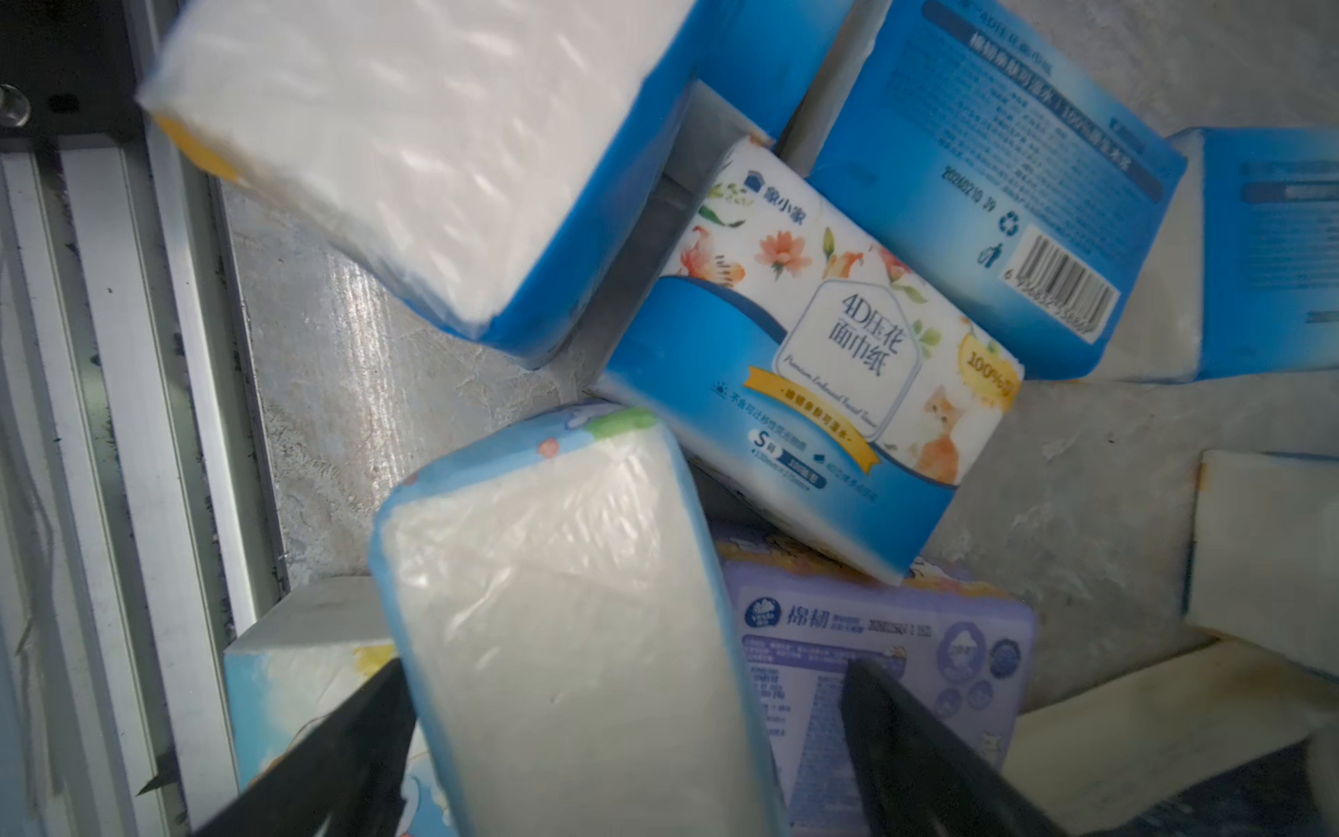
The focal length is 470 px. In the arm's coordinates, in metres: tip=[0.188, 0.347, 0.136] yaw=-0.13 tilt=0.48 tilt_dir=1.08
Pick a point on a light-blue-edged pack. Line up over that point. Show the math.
Light-blue-edged pack: pixel (580, 636)
Going straight down, the gripper lands at: (643, 686)
Offset right in the picture ~ -0.014 m
Offset up in the picture ~ 0.018 m
Picture right, in the arm's axes = (cos(yaw), sin(yaw)) = (cos(-0.13), sin(-0.13)) = (0.992, -0.130)
Picture up, in the arm's axes = (-sin(yaw), cos(yaw)) = (0.130, 0.992)
Move = offset right * picture right + offset up * picture up = -0.014 * (0.992, -0.130) + 0.018 * (0.130, 0.992) = (-0.012, 0.020) m
New position = tip + move = (0.188, 0.347) + (-0.012, 0.020) = (0.176, 0.367) m
Length of the move = sqrt((-0.012)**2 + 0.020**2) = 0.023 m
Lined up already (within 0.02 m)? 0.023 >= 0.02, so no
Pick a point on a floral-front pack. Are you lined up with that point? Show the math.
Floral-front pack: pixel (810, 347)
Going straight down, the gripper lands at: (643, 686)
Offset right in the picture ~ 0.062 m
Offset up in the picture ~ 0.073 m
Picture right, in the arm's axes = (cos(yaw), sin(yaw)) = (cos(-0.13), sin(-0.13)) = (0.992, -0.130)
Picture up, in the arm's axes = (-sin(yaw), cos(yaw)) = (0.130, 0.992)
Move = offset right * picture right + offset up * picture up = 0.062 * (0.992, -0.130) + 0.073 * (0.130, 0.992) = (0.071, 0.064) m
New position = tip + move = (0.188, 0.347) + (0.071, 0.064) = (0.259, 0.411) m
Length of the move = sqrt(0.071**2 + 0.064**2) = 0.096 m
Lined up (within 0.02 m)? 0.096 >= 0.02, so no
